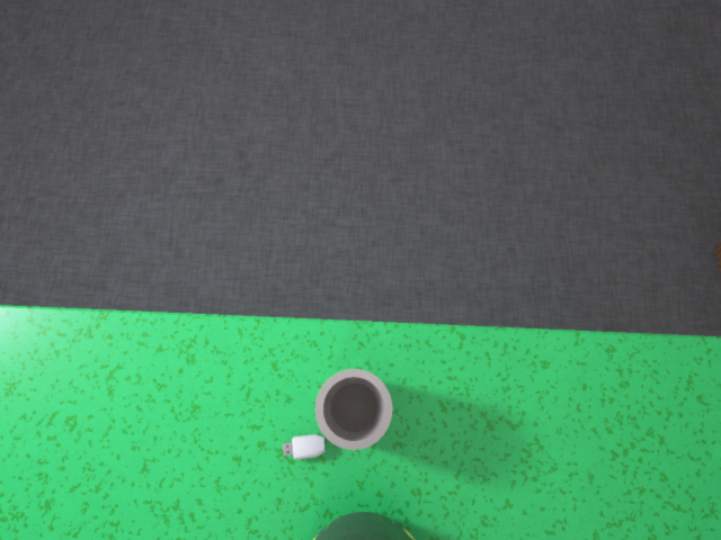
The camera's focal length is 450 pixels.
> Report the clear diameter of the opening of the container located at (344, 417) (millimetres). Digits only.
37
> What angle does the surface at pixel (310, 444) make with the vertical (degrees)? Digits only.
88
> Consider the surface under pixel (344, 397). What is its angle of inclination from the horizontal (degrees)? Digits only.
0
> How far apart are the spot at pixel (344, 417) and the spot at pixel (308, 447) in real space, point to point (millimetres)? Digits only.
30
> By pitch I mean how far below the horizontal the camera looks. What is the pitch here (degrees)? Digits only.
74
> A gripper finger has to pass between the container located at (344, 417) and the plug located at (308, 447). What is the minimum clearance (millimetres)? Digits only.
7
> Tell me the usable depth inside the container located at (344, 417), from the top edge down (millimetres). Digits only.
43
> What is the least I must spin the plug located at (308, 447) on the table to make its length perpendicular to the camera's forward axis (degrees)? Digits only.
7
